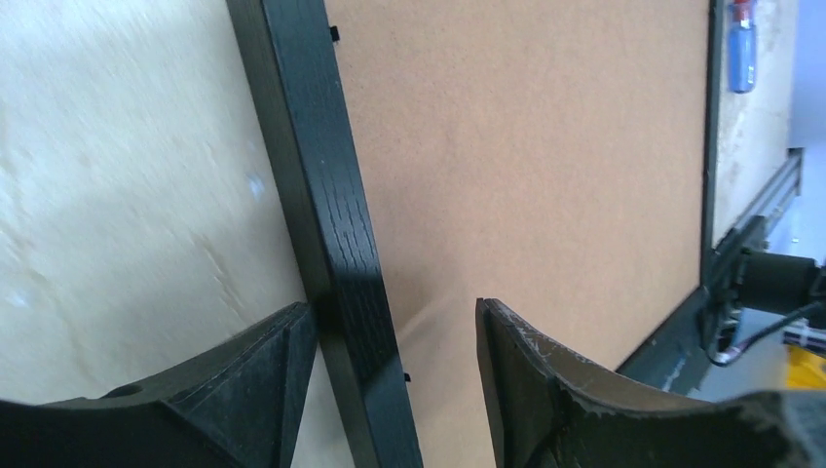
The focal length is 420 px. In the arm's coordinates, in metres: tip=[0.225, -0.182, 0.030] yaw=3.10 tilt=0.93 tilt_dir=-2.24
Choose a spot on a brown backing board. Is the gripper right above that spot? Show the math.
Brown backing board: at (526, 102)
Spot straight below the gripper: (394, 307)
Offset right in the picture ≈ 0.097 m
Offset up in the picture ≈ 0.086 m
Picture right, in the arm's axes = (cos(yaw), sin(yaw)) = (cos(3.10), sin(3.10)) = (-0.999, 0.042)
Picture up, in the arm's axes = (-sin(yaw), cos(yaw)) = (-0.042, -0.999)
Move = offset right × picture right + offset up × picture up = 0.097 × (-0.999, 0.042) + 0.086 × (-0.042, -0.999) = (-0.101, -0.082) m
Target = tip + move = (0.225, -0.182) + (-0.101, -0.082) = (0.124, -0.264) m
Distance to move = √((-0.101)² + (-0.082)²) = 0.130 m
Lined up (within 0.02 m)? 0.130 ≥ 0.02, so no
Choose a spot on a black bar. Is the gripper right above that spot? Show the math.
Black bar: at (282, 26)
Spot straight below the gripper: (394, 307)
Offset right in the picture ≈ -0.040 m
Offset up in the picture ≈ 0.085 m
Picture right, in the arm's axes = (cos(yaw), sin(yaw)) = (cos(3.10), sin(3.10)) = (-0.999, 0.042)
Picture up, in the arm's axes = (-sin(yaw), cos(yaw)) = (-0.042, -0.999)
Move = offset right × picture right + offset up × picture up = -0.040 × (-0.999, 0.042) + 0.085 × (-0.042, -0.999) = (0.036, -0.087) m
Target = tip + move = (0.225, -0.182) + (0.036, -0.087) = (0.261, -0.269) m
Distance to move = √(0.036² + (-0.087)²) = 0.094 m
Lined up (within 0.02 m)? 0.094 ≥ 0.02, so no
